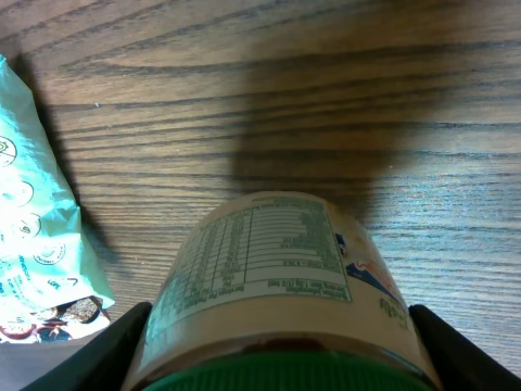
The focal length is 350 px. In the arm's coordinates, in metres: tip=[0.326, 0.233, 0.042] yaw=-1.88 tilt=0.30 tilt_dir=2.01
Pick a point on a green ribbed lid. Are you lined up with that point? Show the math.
Green ribbed lid: at (257, 370)
Spot straight below the gripper: (321, 212)
Gap right in the picture ≈ 0.001 m
Gap up in the picture ≈ 0.028 m (measured parallel to the ground, though from here the point appears below the landing spot)
Picture right, in the arm's axes = (cos(yaw), sin(yaw)) = (cos(-1.88), sin(-1.88)) = (-0.304, -0.953)
Picture up, in the arm's axes = (-sin(yaw), cos(yaw)) = (0.953, -0.304)
Move = gap right · picture right + gap up · picture up = 0.001 · (-0.304, -0.953) + 0.028 · (0.953, -0.304) = (0.026, -0.009) m
New position = tip + move = (0.326, 0.233) + (0.026, -0.009) = (0.352, 0.224) m
Length of the move = √(0.026² + (-0.009)²) = 0.028 m
Lined up (within 0.02 m)? 0.028 ≥ 0.02, so no
